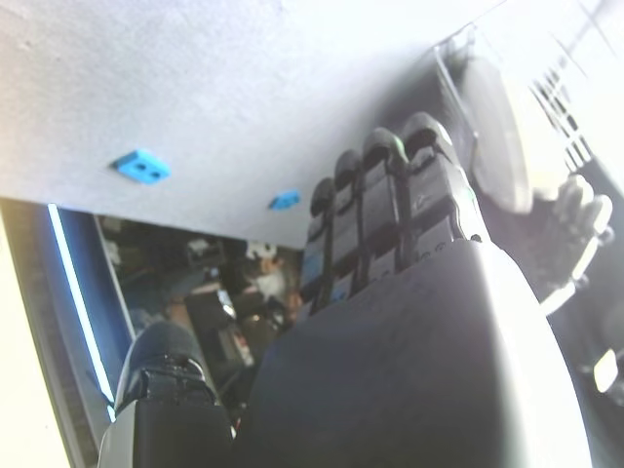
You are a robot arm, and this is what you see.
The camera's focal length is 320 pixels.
Q: Is the camera more than 30 centimetres away from pixel (395, 100)?
[1] No
[2] Yes
A: 2
Q: Is the camera more than 20 centimetres away from pixel (446, 22)?
[1] Yes
[2] No
A: 1
Q: Is the camera more than 70 centimetres away from pixel (78, 378)?
[1] Yes
[2] No
A: 2
Q: Is the camera more than 40 centimetres away from pixel (128, 180)?
[1] Yes
[2] No
A: 2
